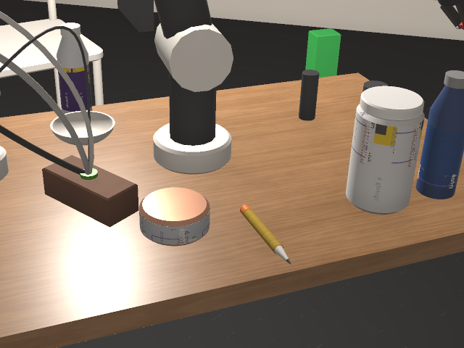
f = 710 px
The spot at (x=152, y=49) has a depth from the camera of 369.8cm.
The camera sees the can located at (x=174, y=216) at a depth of 82.7cm.
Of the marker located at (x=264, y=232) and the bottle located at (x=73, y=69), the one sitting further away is the bottle.
